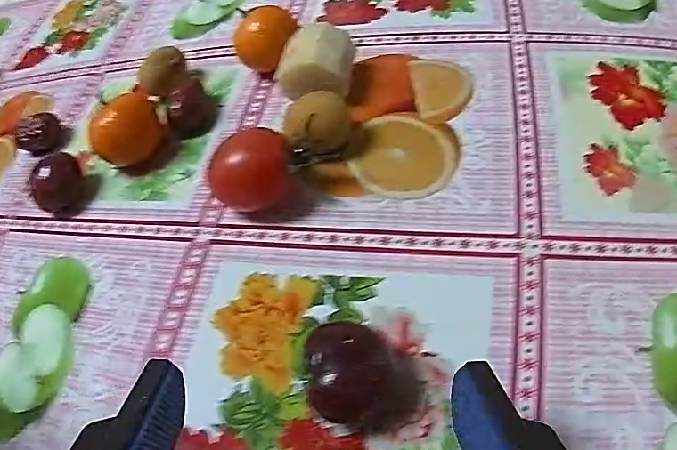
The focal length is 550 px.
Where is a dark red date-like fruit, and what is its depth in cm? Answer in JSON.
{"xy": [362, 389], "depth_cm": 14.1}
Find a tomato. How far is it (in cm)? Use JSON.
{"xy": [248, 172], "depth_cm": 19.6}
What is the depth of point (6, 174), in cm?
28.0
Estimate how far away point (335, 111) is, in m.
0.210
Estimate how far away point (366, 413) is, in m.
0.155
